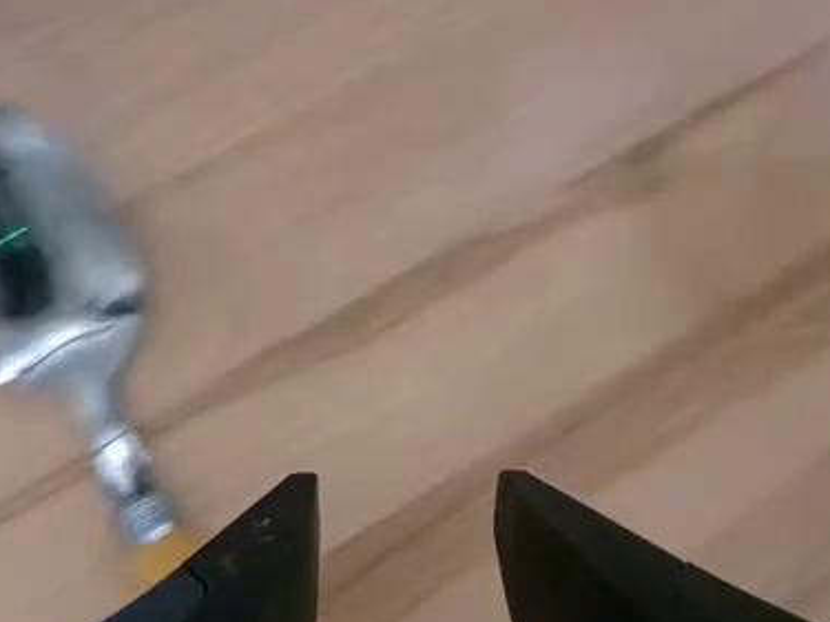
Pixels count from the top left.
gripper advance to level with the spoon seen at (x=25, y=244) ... 2 in.
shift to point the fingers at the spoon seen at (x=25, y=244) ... 3 in left, then 1 in up.
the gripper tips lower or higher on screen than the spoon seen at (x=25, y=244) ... Lower.
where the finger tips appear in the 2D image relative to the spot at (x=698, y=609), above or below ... Above.
